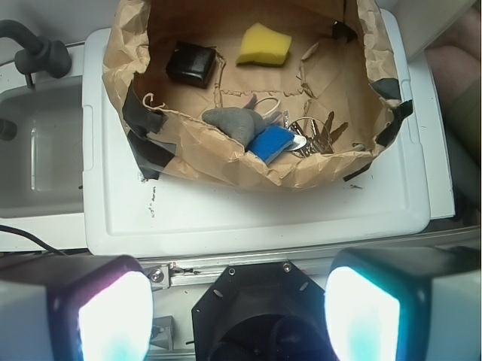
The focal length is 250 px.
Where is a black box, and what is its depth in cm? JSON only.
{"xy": [193, 65], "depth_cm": 28.4}
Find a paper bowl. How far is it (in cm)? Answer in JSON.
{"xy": [226, 162], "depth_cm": 17.9}
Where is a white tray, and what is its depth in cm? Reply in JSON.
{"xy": [249, 213], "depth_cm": 28.9}
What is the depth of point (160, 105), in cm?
30.1
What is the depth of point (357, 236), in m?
0.282
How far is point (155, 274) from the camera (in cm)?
28.5
